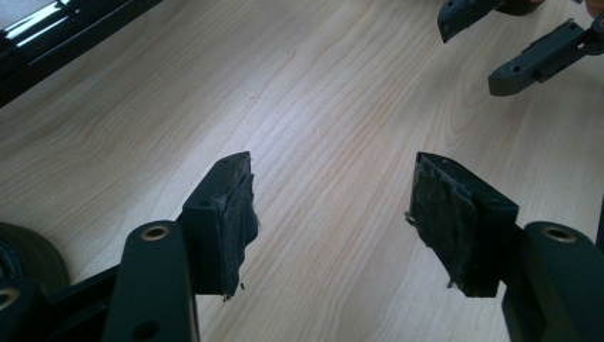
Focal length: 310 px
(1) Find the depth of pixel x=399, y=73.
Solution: about 24.0 centimeters
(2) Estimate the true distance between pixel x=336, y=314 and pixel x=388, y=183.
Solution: about 8.6 centimeters
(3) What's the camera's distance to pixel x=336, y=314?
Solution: about 16.3 centimeters
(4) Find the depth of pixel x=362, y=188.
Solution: about 19.4 centimeters
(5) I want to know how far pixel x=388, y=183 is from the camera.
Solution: about 20.0 centimeters
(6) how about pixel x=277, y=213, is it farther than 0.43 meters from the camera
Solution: nope
